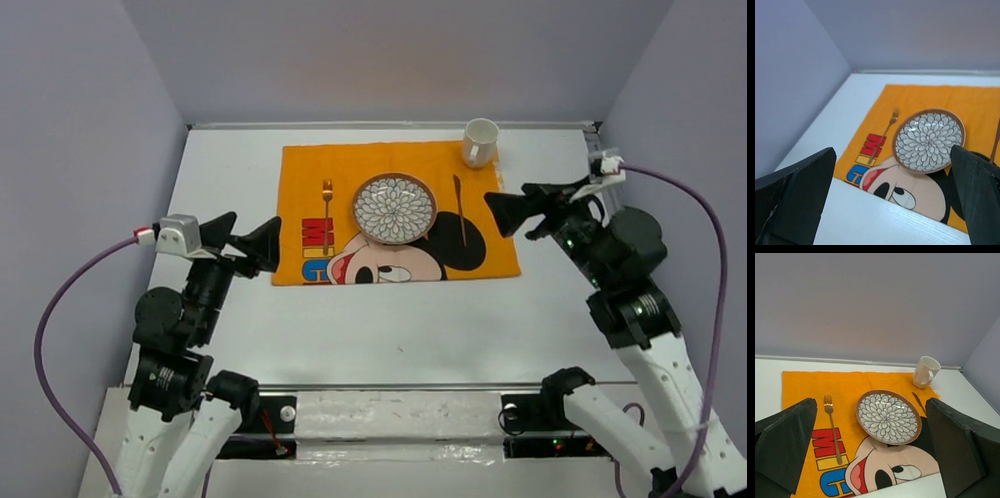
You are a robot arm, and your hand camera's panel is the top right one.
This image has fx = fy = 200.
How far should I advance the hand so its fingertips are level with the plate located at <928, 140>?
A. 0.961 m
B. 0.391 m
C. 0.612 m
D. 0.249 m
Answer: D. 0.249 m
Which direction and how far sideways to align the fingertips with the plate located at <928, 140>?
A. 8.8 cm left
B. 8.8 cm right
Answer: B. 8.8 cm right
